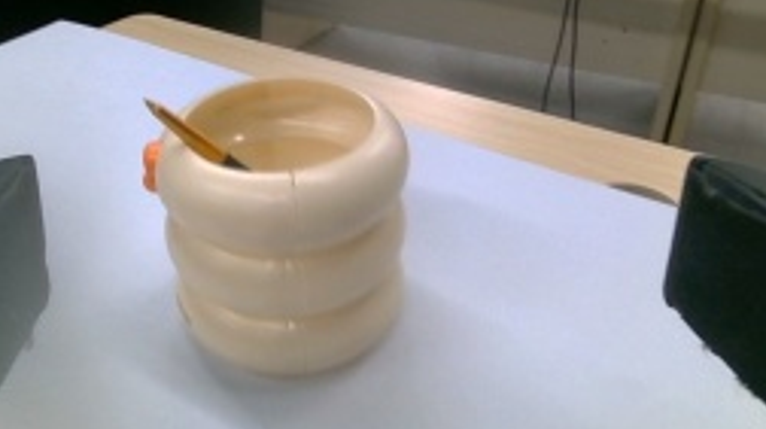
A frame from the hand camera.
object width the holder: 9.5 cm
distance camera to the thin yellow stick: 25.0 cm
